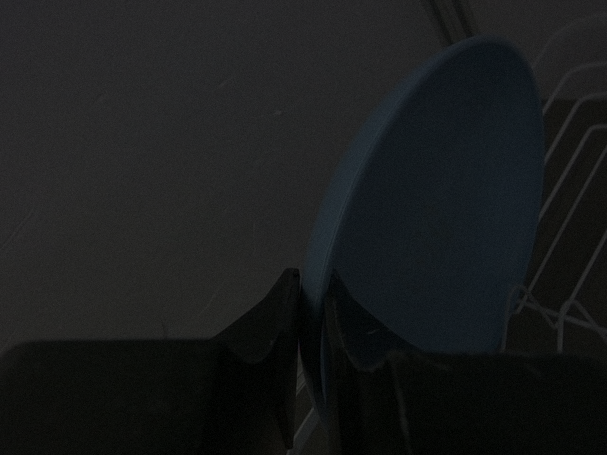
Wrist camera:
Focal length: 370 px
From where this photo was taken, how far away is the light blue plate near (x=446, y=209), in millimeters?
202 millimeters
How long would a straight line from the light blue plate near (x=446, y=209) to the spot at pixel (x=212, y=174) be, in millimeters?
229 millimeters
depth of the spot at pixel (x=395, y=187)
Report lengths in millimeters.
169 millimeters
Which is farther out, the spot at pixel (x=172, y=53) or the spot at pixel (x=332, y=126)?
The spot at pixel (x=332, y=126)
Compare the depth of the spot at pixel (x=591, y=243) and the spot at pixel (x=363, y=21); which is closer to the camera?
The spot at pixel (x=591, y=243)
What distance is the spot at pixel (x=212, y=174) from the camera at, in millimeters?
353 millimeters
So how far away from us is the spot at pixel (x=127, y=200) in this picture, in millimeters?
326 millimeters
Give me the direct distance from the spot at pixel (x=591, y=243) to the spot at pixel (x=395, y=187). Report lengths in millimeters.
229 millimeters
